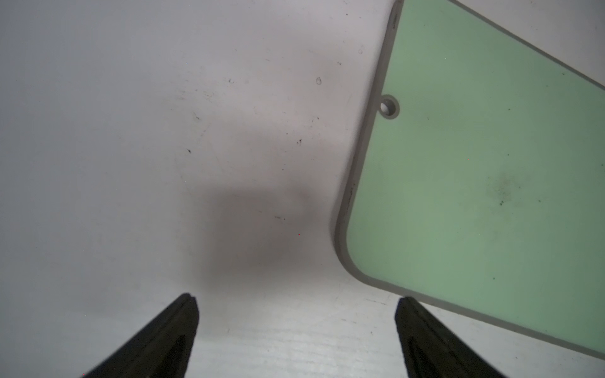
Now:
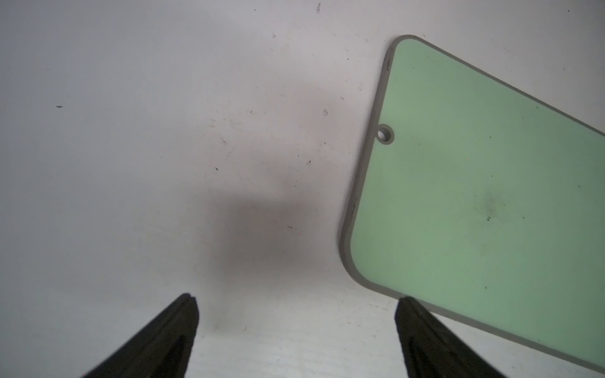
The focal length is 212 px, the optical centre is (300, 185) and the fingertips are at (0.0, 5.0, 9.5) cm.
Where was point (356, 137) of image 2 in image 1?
[355, 110]
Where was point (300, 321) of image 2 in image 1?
[290, 320]
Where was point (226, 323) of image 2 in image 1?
[209, 326]
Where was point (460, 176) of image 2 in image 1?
[472, 155]
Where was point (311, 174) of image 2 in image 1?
[302, 156]
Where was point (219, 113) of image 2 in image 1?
[190, 83]
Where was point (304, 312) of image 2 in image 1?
[295, 310]
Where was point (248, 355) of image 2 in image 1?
[232, 358]
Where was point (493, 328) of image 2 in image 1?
[498, 320]
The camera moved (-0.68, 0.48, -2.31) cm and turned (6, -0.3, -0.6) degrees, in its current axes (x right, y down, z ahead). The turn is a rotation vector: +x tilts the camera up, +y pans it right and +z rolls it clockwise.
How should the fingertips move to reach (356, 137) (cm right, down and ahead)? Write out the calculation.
Same point in image 1: (355, 110)
Lens distortion: small
With the camera's turn undone = (355, 110) rotated by (-6, 0.3, 0.6) degrees = (355, 135)
Disparity in y = 135 − 137 = -2 px, too small to triangulate
Depth by eye ≈ 18.9 cm
Right of the camera ≈ 5.0 cm
Down from the camera ≈ -4.0 cm
From the fingertips = (right, down, depth) − fingertips = (5.0, -4.0, 18.9) − (0.0, 5.0, 9.5) = (5.0, -9.0, 9.4) cm
Is that point where the fingertips would close? no
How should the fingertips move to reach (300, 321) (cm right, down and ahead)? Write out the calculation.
Same point in image 1: (290, 320)
Lens distortion: small
With the camera's turn undone = (290, 320) rotated by (-6, 0.3, 0.6) degrees = (289, 353)
Disparity in y = 353 − 321 = 32 px
Pixels from centre = 353 − 185 = 168 px
Depth = (focal length × move down − pixels from centre × move ahead) / disparity = (212 × 0.48 − 168 × (-2.31)) / 32 = (101.76 − (-388.08)) / 32 = 489.84 / 32 = 15.3 cm
Right of the camera ≈ 0.0 cm
Down from the camera ≈ 9.2 cm
From the fingertips = (right, down, depth) − fingertips = (0.0, 9.2, 15.3) − (0.0, 5.0, 9.5) = (0.0, 4.2, 5.8) cm
Is that point where the fingertips would close? no
